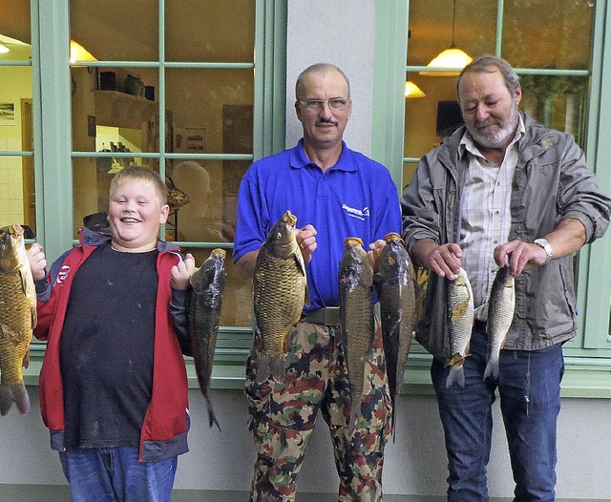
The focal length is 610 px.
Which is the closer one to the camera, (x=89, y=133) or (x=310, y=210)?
(x=310, y=210)

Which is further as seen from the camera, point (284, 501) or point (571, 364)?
point (571, 364)

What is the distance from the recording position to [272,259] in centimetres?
217

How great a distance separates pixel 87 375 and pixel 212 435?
139 cm

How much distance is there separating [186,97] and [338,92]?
1322mm

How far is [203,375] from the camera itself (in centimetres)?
244

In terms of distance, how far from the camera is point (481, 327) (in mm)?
2924

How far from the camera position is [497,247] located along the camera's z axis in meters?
2.52

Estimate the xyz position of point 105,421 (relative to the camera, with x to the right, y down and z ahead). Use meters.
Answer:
(-0.83, 0.71, 2.53)

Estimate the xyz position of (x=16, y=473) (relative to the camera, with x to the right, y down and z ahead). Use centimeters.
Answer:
(-179, 138, 379)

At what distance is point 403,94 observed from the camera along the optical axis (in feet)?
11.7

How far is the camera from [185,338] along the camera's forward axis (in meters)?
2.63

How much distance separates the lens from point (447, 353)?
9.59ft

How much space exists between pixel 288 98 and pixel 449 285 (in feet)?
5.13

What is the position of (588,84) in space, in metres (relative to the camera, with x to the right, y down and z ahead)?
(1.65, -0.97, 3.55)

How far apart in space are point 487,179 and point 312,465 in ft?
6.60

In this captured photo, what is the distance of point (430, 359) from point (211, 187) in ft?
5.61

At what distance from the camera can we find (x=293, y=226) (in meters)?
2.13

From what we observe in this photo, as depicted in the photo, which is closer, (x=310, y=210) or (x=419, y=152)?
(x=310, y=210)

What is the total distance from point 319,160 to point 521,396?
148 cm

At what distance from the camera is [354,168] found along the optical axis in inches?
115
